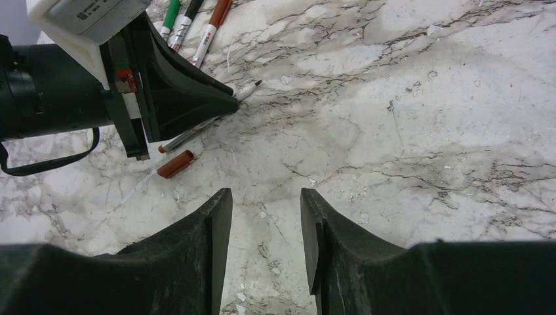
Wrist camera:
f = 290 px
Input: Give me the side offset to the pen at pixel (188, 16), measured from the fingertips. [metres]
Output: 0.102 metres to the left to line up with the pen at pixel (188, 16).
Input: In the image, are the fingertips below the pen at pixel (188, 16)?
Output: Yes.
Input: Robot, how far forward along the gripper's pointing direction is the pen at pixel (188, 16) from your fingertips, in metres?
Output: 0.274 metres more.
